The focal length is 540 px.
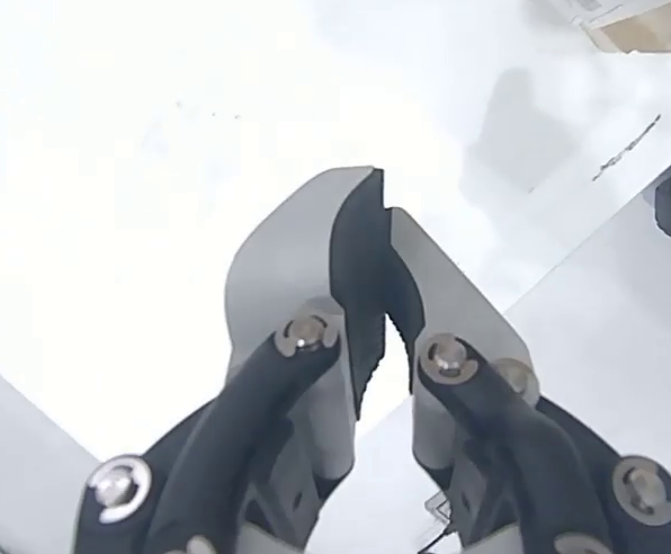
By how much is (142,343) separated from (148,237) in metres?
0.069

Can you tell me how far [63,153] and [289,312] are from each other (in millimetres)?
247

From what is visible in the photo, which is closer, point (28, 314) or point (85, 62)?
point (85, 62)

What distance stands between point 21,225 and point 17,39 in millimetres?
106

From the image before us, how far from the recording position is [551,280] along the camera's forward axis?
32.94 inches

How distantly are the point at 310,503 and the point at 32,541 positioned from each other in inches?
71.61

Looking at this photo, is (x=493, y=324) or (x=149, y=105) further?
(x=149, y=105)

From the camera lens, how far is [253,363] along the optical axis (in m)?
0.092

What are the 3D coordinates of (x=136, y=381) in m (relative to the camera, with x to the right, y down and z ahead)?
(-0.121, 0.063, 0.346)

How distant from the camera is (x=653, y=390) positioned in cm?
85.9

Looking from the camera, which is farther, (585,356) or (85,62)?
(585,356)

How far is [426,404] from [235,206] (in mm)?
206

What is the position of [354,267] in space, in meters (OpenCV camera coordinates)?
(0.004, -0.002, 0.113)

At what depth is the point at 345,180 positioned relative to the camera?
118 mm

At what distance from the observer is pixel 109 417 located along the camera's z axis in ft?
1.197

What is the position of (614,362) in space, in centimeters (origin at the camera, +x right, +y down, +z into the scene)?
(45.5, 14.1, 85.9)

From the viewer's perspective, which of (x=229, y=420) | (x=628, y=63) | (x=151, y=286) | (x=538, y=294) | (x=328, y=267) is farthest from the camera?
(x=538, y=294)

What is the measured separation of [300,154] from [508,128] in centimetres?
9.8

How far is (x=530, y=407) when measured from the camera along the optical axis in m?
0.084

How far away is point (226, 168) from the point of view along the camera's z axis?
27.1 centimetres

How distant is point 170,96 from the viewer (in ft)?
0.869

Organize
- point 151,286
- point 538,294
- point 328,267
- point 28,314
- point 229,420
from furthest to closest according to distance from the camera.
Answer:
point 538,294 → point 28,314 → point 151,286 → point 328,267 → point 229,420

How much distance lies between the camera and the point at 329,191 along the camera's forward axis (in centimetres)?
11.6
